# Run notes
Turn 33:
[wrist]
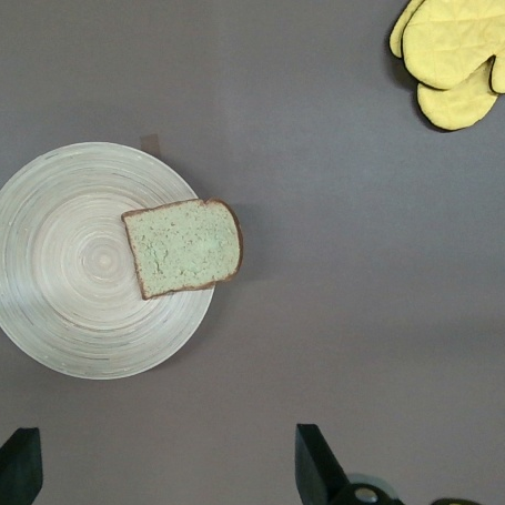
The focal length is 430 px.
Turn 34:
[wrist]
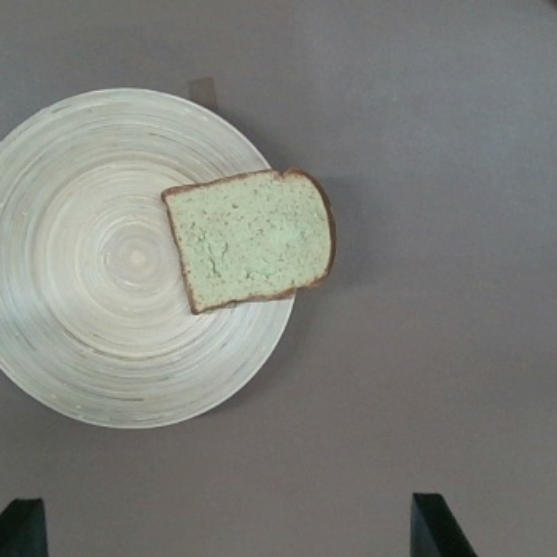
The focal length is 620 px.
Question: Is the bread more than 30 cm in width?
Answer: no

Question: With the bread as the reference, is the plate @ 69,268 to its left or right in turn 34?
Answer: left

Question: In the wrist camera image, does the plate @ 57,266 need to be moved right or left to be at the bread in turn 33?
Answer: right

